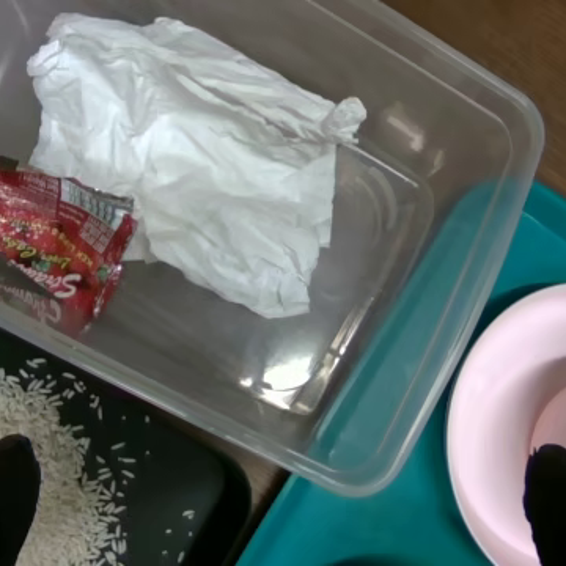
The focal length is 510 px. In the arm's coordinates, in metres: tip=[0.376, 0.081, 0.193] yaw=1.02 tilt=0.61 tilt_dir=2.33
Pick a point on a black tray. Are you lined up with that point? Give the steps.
Black tray: at (173, 488)
Going straight down, the gripper lands at: (217, 389)
Offset right in the picture ≈ -0.022 m
Offset up in the picture ≈ -0.054 m
Picture right, in the arm's axes = (cos(yaw), sin(yaw)) = (cos(1.02), sin(1.02)) = (0.523, 0.852)
Picture up, in the arm's axes = (-sin(yaw), cos(yaw)) = (-0.852, 0.523)
Move = offset right × picture right + offset up × picture up = -0.022 × (0.523, 0.852) + (-0.054) × (-0.852, 0.523) = (0.035, -0.047) m
Goal = tip + move = (0.376, 0.081) + (0.035, -0.047) = (0.411, 0.034) m
Length of the move = √(0.035² + (-0.047)²) = 0.059 m
Lined up (within 0.02 m)? 0.059 ≥ 0.02, so no
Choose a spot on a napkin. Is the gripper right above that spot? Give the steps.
Napkin: at (205, 158)
Going straight down, the gripper lands at: (217, 389)
Offset right in the picture ≈ -0.013 m
Offset up in the picture ≈ 0.124 m
Picture right, in the arm's axes = (cos(yaw), sin(yaw)) = (cos(1.02), sin(1.02)) = (0.523, 0.852)
Picture up, in the arm's axes = (-sin(yaw), cos(yaw)) = (-0.852, 0.523)
Move = offset right × picture right + offset up × picture up = -0.013 × (0.523, 0.852) + 0.124 × (-0.852, 0.523) = (-0.112, 0.054) m
Goal = tip + move = (0.376, 0.081) + (-0.112, 0.054) = (0.264, 0.135) m
Length of the move = √((-0.112)² + 0.054²) = 0.124 m
Lined up (within 0.02 m)? 0.124 ≥ 0.02, so no
